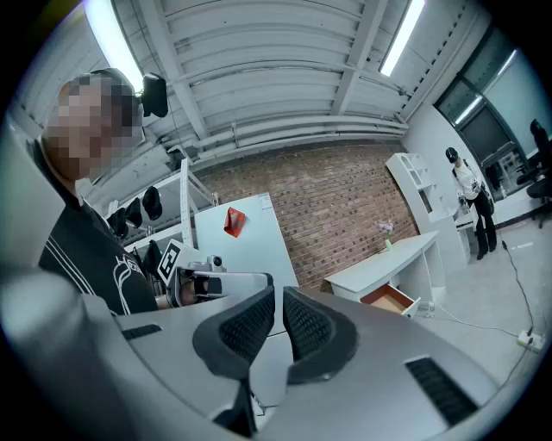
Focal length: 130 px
Q: distance from camera to the white panel at column 245, row 242? Roughly is fine.
A: Approx. 0.8 m
Q: How much more remote from the camera is the spot at pixel column 373, row 235 than the spot at pixel column 273, row 238? Roughly is fine.
A: Approx. 0.7 m
Q: So is the spot at pixel column 291, row 132 further from the camera than 1.1 m, would you say?
A: Yes
Q: Please report the distance between the lens and the spot at pixel column 361, row 136. Roughly is fine.
A: Approx. 2.0 m
Q: which is deeper the spot at pixel column 216, row 312 or the spot at pixel column 313, row 150
A: The spot at pixel column 313, row 150
Q: camera to the spot at pixel column 295, row 195 distance pls
Roughly is fine.
A: Approx. 1.6 m
